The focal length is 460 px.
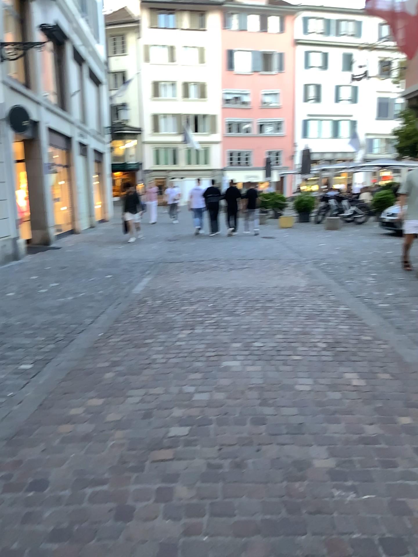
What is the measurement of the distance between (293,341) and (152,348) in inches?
47.0

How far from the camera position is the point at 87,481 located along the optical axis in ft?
6.88

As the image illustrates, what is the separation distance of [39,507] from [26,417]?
95cm

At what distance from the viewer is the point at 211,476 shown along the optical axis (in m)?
2.08

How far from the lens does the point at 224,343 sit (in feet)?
12.8

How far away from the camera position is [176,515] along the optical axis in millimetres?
1838

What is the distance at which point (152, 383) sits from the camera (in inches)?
125

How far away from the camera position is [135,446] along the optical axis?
7.77ft

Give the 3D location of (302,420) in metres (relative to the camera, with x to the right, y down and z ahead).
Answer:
(0.52, 0.82, 2.57)

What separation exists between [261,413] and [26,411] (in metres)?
1.45

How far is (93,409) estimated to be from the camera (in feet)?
9.30

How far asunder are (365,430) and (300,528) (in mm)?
877

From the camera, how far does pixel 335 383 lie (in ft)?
10.1

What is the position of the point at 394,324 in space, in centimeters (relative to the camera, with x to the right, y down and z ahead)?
(176, 49, 440)

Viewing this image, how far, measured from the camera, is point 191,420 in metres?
2.62

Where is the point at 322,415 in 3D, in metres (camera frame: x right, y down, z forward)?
(0.64, 0.81, 2.62)

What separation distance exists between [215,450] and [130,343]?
1.90 metres
